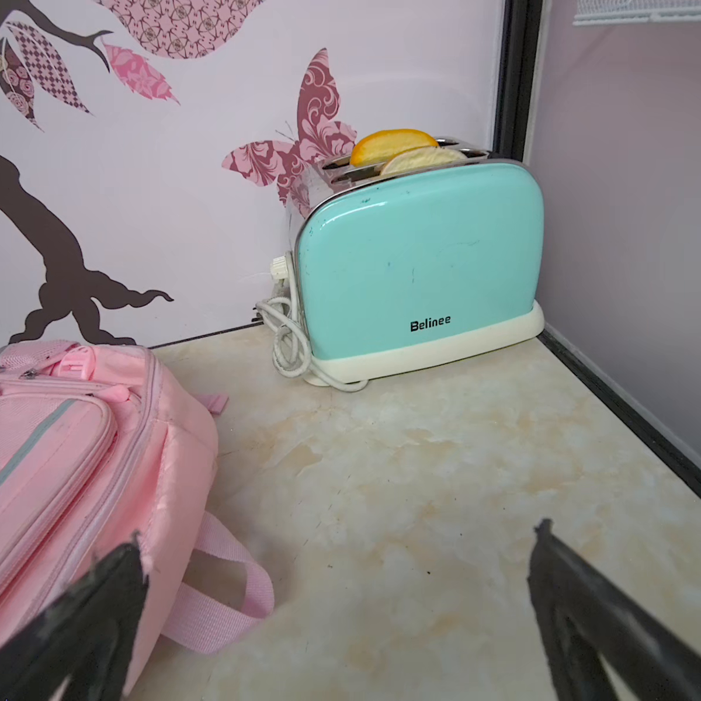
**How far is the pink fabric located at 205,624 from the end effector fingertips?
Options: 8.1 in | 14.5 in | 2.5 in | 4.5 in**
8.1 in

**I need to line up with the mint toaster. How far sideways?
Options: 2.5 in to the right | 2.5 in to the left**
2.5 in to the right

**How far forward along the gripper's pointing direction does the mint toaster sit relative to the gripper's fingertips?
Options: 7.3 in | 12.1 in**
12.1 in

